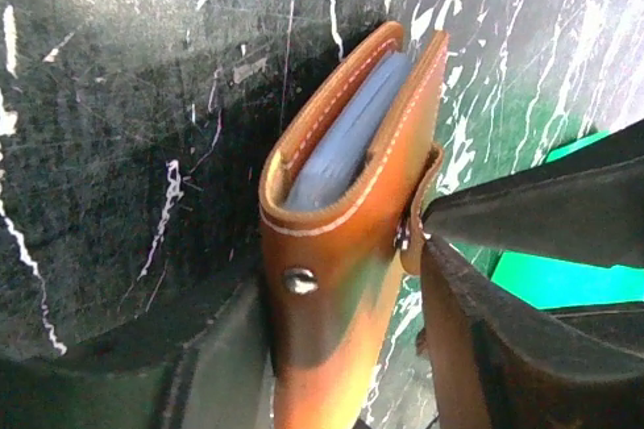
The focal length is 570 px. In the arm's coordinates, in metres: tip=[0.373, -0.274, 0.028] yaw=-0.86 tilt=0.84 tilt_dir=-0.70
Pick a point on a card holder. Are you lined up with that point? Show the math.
Card holder: pixel (339, 241)
Going straight down, the gripper lands at: (349, 242)
Offset right in the picture ≈ -0.021 m
Offset up in the picture ≈ 0.034 m
Picture right, in the arm's axes = (cos(yaw), sin(yaw)) = (cos(-0.86), sin(-0.86)) = (0.652, -0.758)
Picture up, in the arm's axes = (-sin(yaw), cos(yaw)) = (0.758, 0.652)
Move = offset right · picture right + offset up · picture up = -0.021 · (0.652, -0.758) + 0.034 · (0.758, 0.652) = (0.012, 0.038) m
New position = tip + move = (0.373, -0.274) + (0.012, 0.038) = (0.385, -0.236) m
Distance to move = √(0.012² + 0.038²) = 0.040 m
Lined up (within 0.02 m)? 0.040 ≥ 0.02, so no
